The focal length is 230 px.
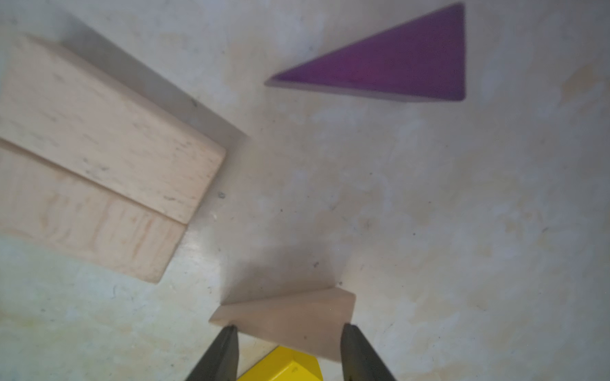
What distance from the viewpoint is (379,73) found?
67 mm

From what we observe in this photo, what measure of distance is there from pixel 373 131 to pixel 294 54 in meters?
0.045

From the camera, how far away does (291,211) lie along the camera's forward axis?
0.354 feet

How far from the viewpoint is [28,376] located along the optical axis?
0.104 m

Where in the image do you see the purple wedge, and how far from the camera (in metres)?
[395,60], 0.067 metres

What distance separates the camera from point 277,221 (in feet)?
0.353

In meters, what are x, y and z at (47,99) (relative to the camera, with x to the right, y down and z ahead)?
(-0.074, -0.025, 0.062)

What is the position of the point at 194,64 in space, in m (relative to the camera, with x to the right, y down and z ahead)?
(-0.039, -0.041, 0.079)

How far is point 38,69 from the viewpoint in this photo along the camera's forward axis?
0.060 metres

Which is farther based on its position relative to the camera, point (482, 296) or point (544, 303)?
point (544, 303)

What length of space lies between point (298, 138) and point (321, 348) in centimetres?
9.8

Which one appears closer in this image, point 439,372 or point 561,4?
point 561,4

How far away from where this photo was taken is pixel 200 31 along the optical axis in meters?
0.076

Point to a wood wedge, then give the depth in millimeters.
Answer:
[298,309], 114 millimeters

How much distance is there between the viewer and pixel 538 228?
0.156 metres

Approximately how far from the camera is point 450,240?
0.141 metres

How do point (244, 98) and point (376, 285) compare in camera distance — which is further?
point (376, 285)

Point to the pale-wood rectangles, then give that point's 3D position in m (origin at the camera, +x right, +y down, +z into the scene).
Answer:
(103, 152), at (-0.064, -0.011, 0.070)

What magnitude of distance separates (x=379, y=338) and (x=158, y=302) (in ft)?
0.452

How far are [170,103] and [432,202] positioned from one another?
131 mm
